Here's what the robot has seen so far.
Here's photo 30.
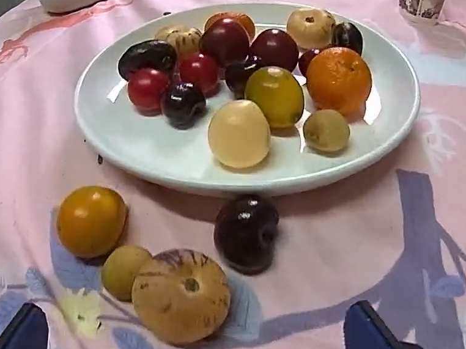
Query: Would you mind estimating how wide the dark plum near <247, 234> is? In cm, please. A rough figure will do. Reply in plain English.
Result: Around 3cm across.
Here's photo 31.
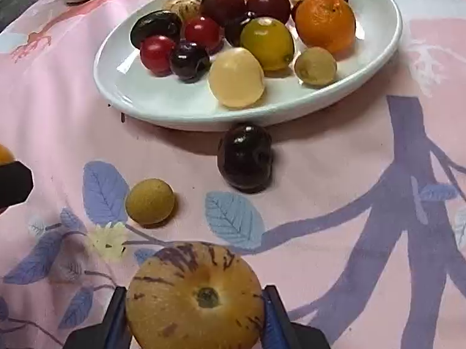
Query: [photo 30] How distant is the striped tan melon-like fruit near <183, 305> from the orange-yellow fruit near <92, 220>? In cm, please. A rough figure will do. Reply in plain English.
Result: 7cm
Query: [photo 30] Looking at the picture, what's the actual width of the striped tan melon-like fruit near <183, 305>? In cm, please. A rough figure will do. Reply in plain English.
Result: It measures about 4cm.
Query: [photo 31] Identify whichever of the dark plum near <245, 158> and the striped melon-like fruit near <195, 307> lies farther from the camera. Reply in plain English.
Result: That would be the dark plum.
